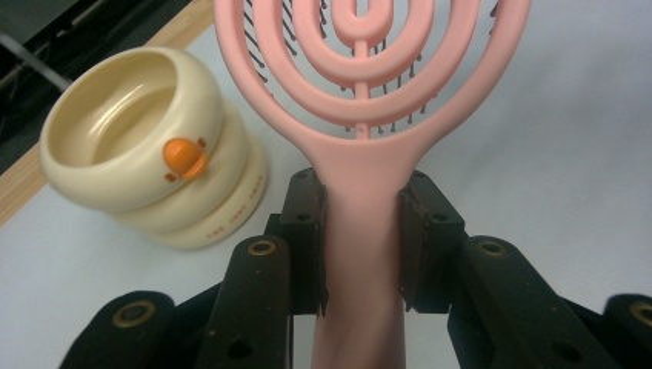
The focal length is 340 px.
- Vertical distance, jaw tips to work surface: 10.1 cm
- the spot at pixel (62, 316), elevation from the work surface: 0.0 cm
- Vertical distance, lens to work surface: 20.5 cm
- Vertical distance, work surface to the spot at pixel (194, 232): 2.7 cm
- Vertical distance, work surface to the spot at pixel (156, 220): 5.5 cm
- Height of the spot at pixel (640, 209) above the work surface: 0.0 cm
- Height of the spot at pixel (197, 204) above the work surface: 5.2 cm
